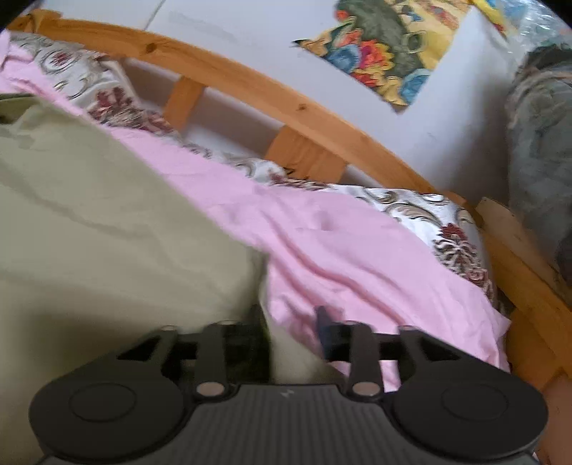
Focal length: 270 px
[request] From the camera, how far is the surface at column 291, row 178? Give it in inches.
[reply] That's 14.8 in.
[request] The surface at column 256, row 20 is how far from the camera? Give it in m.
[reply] That's 0.341 m.
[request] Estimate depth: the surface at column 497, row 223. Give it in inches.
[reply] That's 14.7 in.
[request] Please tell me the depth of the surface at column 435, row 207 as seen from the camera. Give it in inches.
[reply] Depth: 12.0 in.
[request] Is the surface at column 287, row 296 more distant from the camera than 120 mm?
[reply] yes
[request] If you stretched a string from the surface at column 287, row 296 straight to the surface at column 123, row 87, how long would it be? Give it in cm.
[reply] ~42.5 cm
